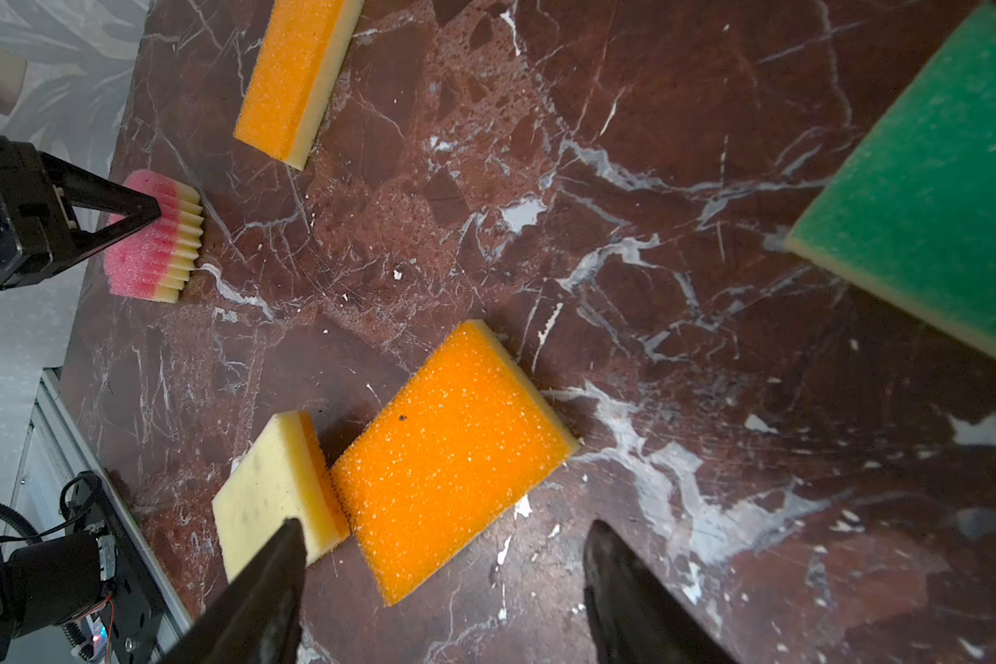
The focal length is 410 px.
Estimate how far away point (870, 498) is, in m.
0.124
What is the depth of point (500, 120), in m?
0.208
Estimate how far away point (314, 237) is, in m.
0.278
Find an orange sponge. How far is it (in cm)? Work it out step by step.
Pixel: (468, 436)
Opposite edges: (386, 406), (488, 524)
Apparent span = √((488 - 386)² + (524 - 406)²) = 156 px
Actual span ≈ 6.8 cm
Depth = focal length × actual span / apparent span = 410 × 6.8 / 156 = 17.9 cm
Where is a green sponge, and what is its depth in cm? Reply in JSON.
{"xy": [919, 222], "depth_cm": 11.1}
